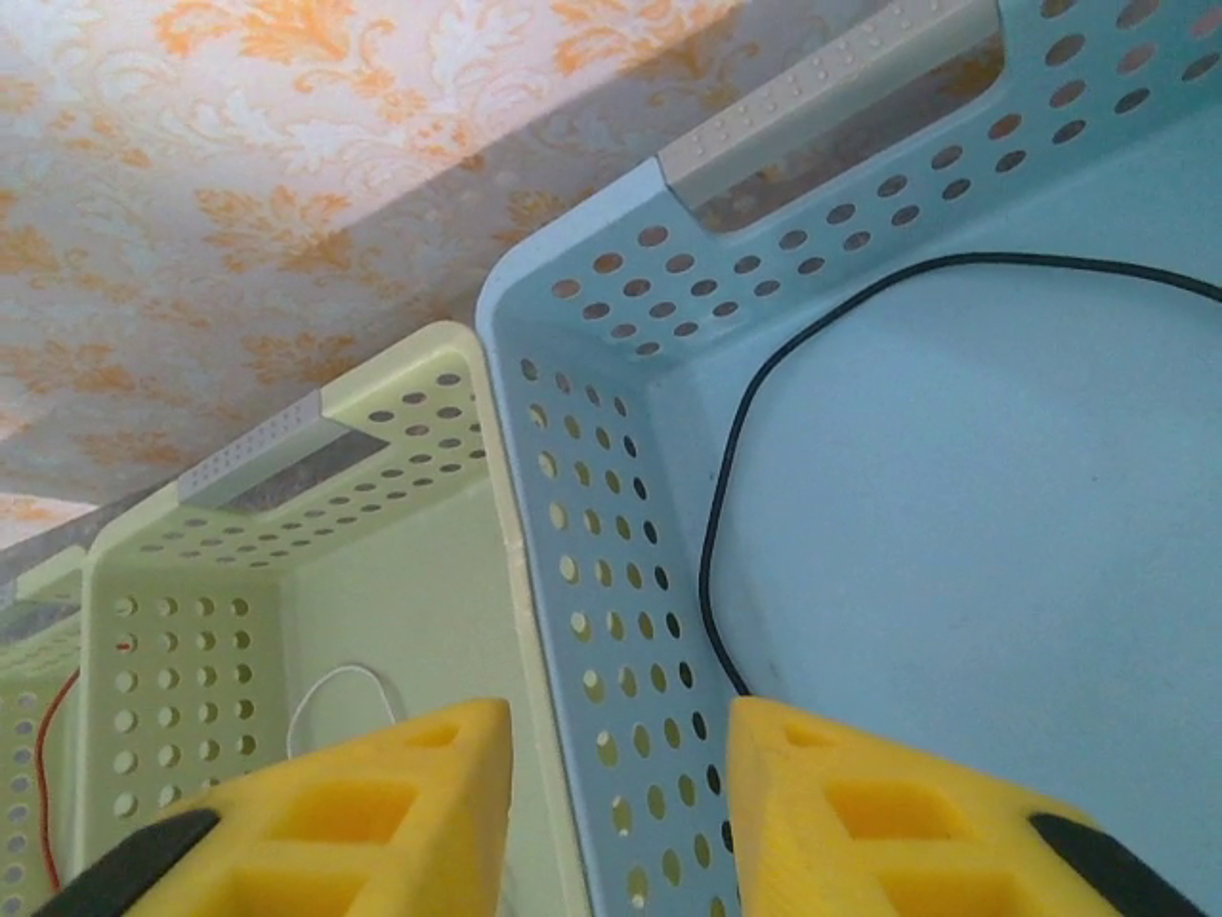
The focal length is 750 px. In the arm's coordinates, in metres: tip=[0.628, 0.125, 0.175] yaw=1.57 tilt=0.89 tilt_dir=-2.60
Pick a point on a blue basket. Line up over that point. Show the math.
Blue basket: pixel (575, 501)
Where the gripper would land: (891, 692)
Offset right in the image ≈ -0.066 m
Offset up in the image ≈ 0.051 m
Image right, in the arm's axes = (cos(yaw), sin(yaw)) = (cos(1.57), sin(1.57)) = (0.001, 1.000)
Image up, in the arm's axes = (-sin(yaw), cos(yaw)) = (-1.000, 0.001)
Move = offset right · image right + offset up · image up = -0.066 · (0.001, 1.000) + 0.051 · (-1.000, 0.001) = (-0.051, -0.066) m
New position = tip + move = (0.628, 0.125) + (-0.051, -0.066) = (0.577, 0.059) m
Distance to move = √((-0.051)² + (-0.066)²) = 0.083 m
Lined up before moving (within 0.02 m)? 0.083 ≥ 0.02, so no
